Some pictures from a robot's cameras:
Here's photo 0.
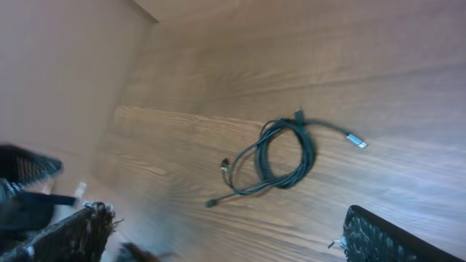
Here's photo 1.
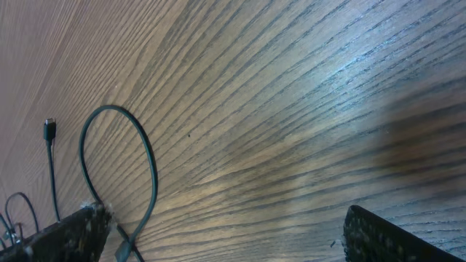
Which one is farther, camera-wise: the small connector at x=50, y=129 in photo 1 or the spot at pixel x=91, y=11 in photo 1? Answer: Probably the small connector at x=50, y=129 in photo 1.
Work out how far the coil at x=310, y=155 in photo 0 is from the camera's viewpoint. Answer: I'd say 382 mm.
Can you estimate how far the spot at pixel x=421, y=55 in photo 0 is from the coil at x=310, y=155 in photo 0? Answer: That's roughly 214 mm.
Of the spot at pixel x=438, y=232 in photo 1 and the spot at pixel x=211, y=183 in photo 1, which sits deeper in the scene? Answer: Farther: the spot at pixel x=211, y=183 in photo 1
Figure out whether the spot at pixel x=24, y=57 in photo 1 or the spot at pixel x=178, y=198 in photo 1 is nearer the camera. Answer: Should be the spot at pixel x=178, y=198 in photo 1.
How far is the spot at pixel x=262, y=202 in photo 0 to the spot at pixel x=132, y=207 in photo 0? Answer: Straight line: 421 mm.
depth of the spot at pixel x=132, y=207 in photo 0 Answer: I'd say 662 mm.
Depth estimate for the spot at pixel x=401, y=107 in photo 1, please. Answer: Somewhere near 107 mm.
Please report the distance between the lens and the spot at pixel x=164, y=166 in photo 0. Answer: Looks like 630 mm.
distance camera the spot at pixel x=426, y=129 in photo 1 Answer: That's 103 mm.
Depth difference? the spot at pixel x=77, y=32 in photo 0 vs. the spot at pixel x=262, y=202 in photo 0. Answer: 395 mm farther.
